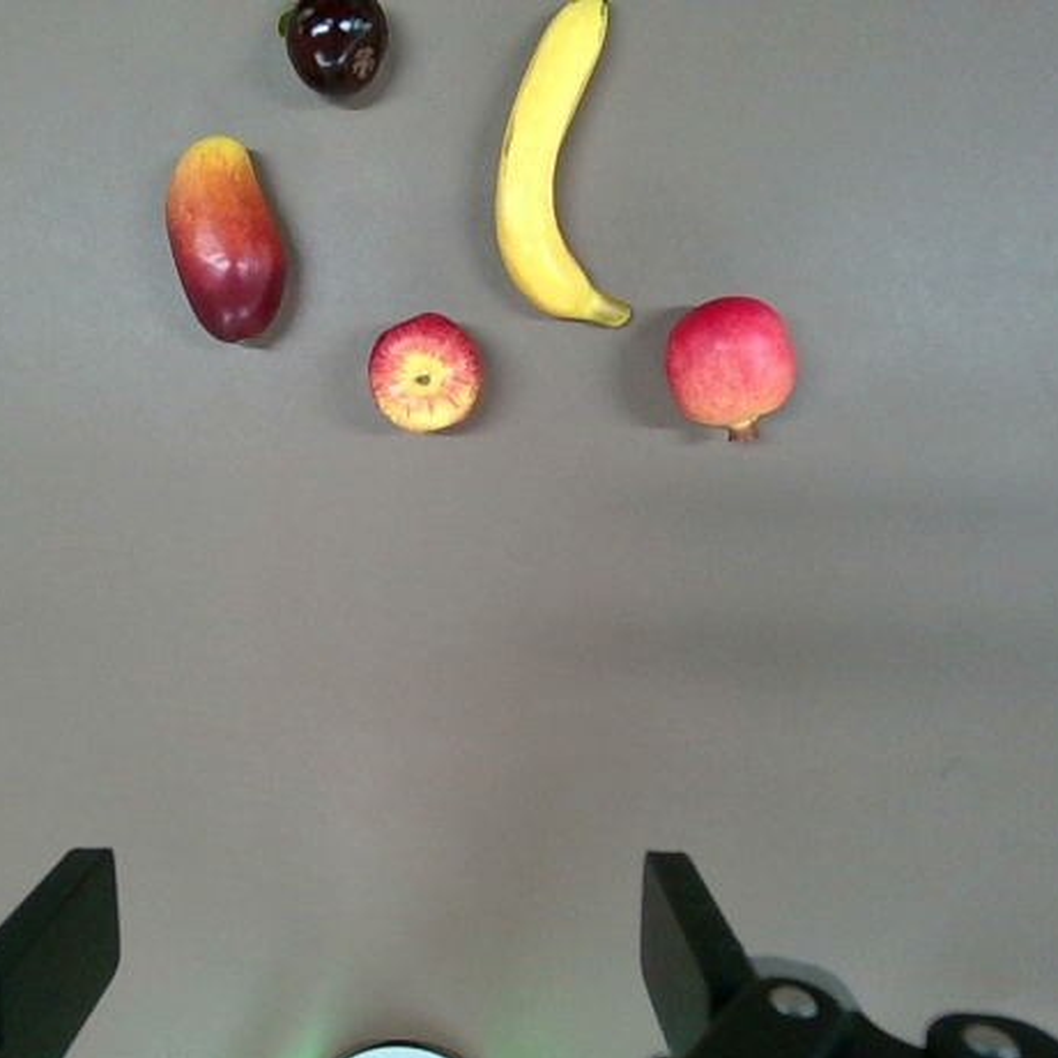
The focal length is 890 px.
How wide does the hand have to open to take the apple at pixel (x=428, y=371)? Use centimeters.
6.8 cm or so.
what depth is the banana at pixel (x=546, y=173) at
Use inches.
About 21.0 in.
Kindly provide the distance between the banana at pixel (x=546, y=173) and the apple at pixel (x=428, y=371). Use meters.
Around 0.138 m.
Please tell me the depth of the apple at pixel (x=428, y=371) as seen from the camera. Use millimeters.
About 534 mm from the camera.
